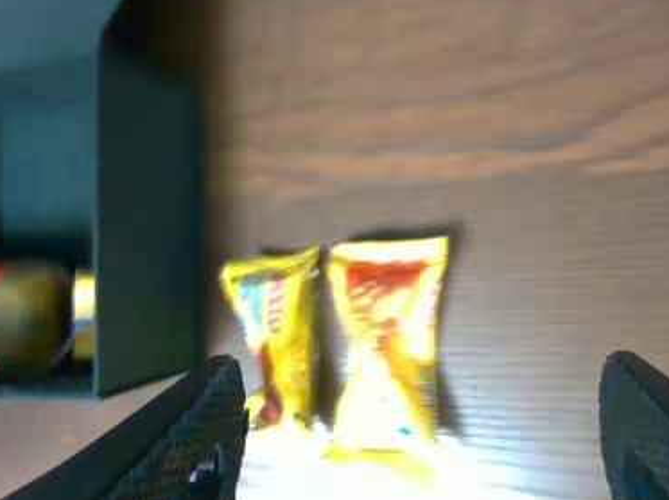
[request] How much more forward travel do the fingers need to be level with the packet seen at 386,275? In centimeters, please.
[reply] The packet seen at 386,275 is 18.2 cm ahead.
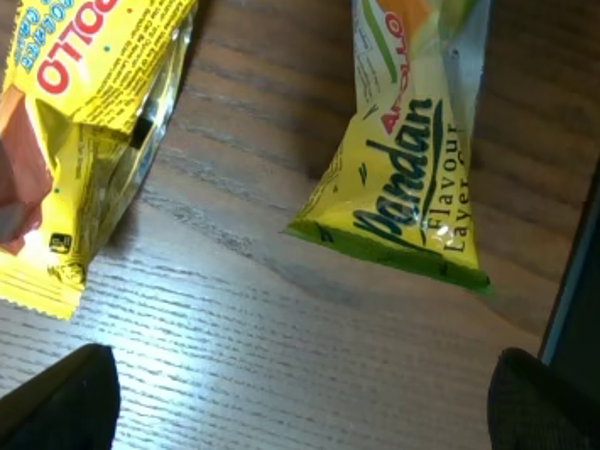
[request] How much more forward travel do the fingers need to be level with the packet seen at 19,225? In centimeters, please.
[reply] The packet seen at 19,225 is 5.9 cm ahead.
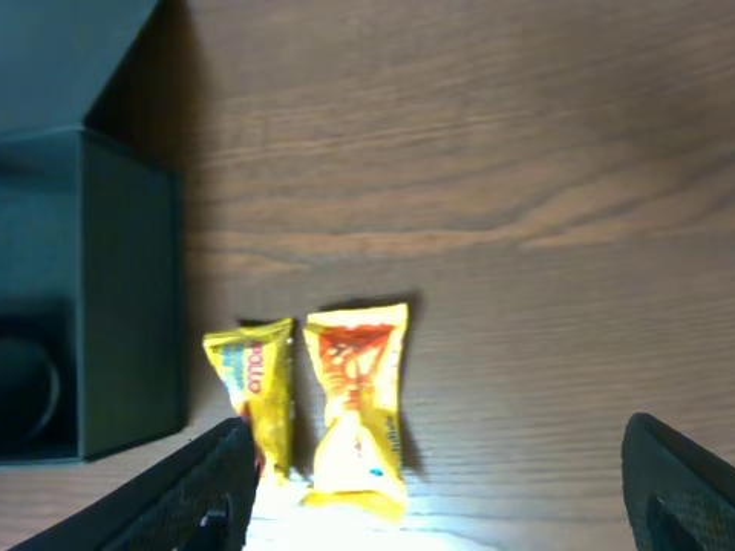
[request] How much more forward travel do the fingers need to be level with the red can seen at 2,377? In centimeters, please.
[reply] The red can seen at 2,377 is 17.7 cm ahead.
